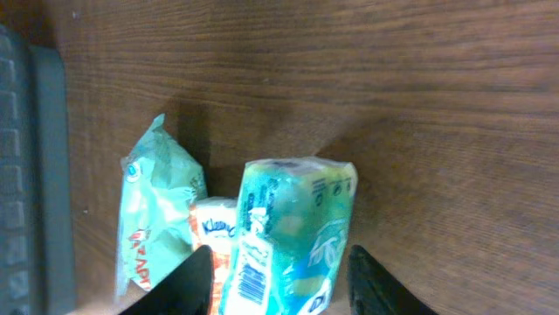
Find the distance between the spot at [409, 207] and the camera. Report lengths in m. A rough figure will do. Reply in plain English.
Approximately 0.12 meters.
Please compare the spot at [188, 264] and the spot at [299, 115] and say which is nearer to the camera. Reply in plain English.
The spot at [188, 264] is closer to the camera.
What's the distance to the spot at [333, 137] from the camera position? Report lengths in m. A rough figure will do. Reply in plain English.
It's 0.14 meters away.
